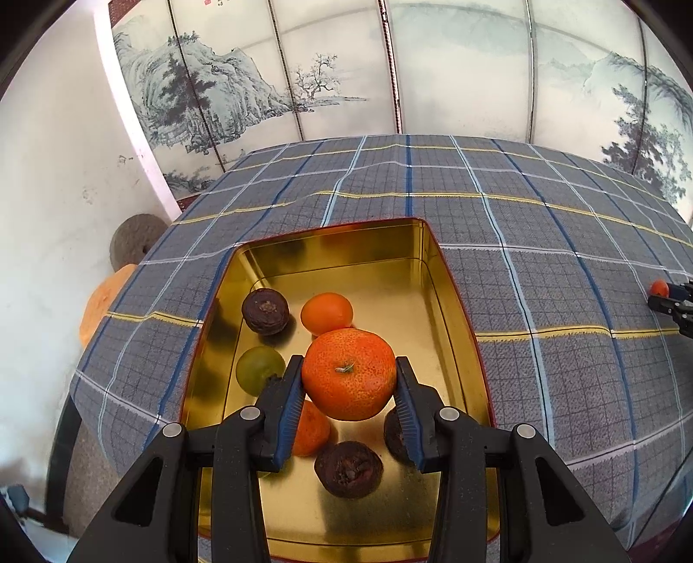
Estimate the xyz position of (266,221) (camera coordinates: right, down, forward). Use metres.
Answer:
(-0.106, -0.094, 0.333)

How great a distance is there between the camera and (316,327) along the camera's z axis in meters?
0.191

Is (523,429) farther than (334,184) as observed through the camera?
No

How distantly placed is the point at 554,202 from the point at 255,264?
418mm

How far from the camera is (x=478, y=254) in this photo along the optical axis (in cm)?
24.5

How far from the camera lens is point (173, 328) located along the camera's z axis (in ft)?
0.793

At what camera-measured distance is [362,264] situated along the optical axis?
250mm

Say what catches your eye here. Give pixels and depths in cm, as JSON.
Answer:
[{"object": "gold tin", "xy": [446, 279], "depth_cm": 17.5}, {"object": "large orange mandarin", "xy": [348, 373], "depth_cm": 9.4}]

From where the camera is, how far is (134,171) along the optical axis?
1121mm

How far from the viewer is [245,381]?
0.538 ft

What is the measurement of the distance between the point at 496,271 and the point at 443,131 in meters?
0.798

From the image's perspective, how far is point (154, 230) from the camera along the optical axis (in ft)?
4.187

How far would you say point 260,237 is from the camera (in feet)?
0.997

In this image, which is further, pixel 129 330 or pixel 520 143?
pixel 520 143

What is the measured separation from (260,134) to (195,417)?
1.281 metres

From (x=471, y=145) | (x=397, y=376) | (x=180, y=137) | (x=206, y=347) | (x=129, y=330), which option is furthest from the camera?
(x=180, y=137)

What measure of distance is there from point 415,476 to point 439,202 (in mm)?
304

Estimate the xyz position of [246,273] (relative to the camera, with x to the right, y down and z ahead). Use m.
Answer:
(-0.095, -0.019, 0.240)
